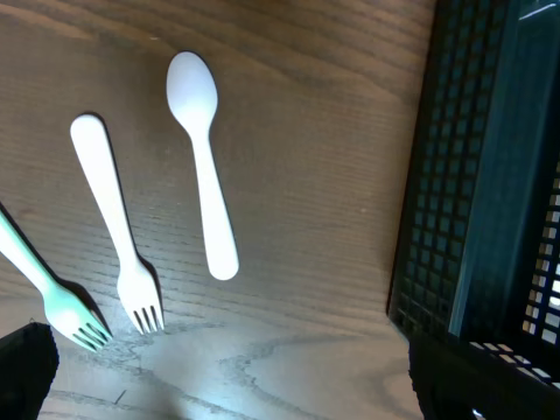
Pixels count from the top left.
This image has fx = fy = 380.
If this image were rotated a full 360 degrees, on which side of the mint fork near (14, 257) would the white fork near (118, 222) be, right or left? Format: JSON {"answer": "right"}
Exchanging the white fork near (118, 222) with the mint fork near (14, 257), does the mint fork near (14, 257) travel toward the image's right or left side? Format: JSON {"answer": "right"}
